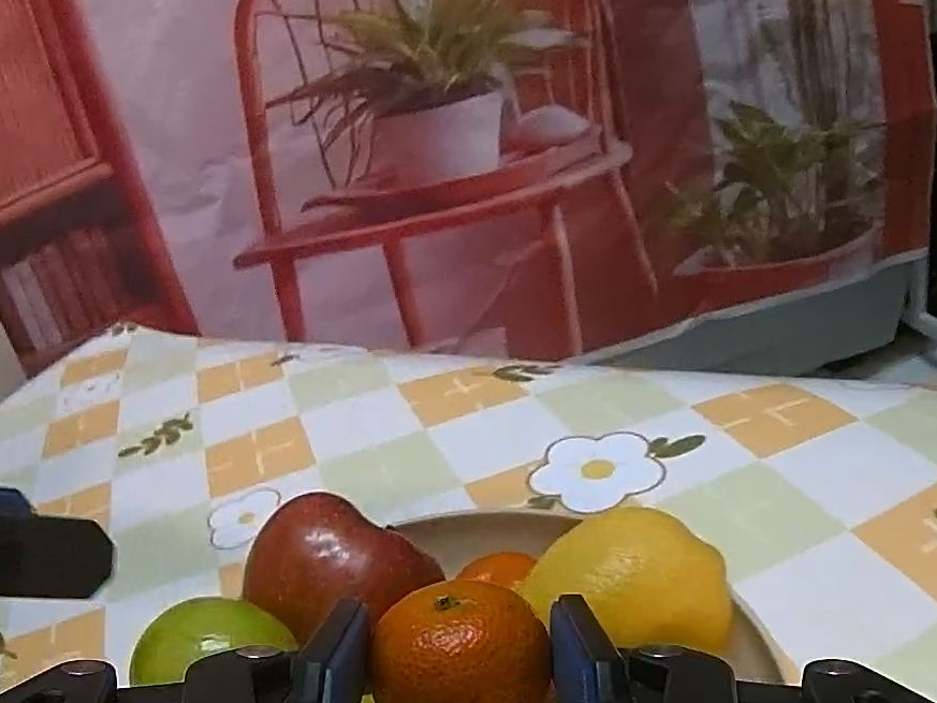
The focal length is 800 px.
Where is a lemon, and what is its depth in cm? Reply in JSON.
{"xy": [631, 575], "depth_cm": 19.5}
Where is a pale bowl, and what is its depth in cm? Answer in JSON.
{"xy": [755, 648], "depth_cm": 19.9}
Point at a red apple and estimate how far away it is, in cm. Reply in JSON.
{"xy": [332, 562], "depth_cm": 22.0}
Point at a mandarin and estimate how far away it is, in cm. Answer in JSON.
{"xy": [460, 678], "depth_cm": 12.5}
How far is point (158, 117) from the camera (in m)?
0.72
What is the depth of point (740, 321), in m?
1.03
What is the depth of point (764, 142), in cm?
91.2
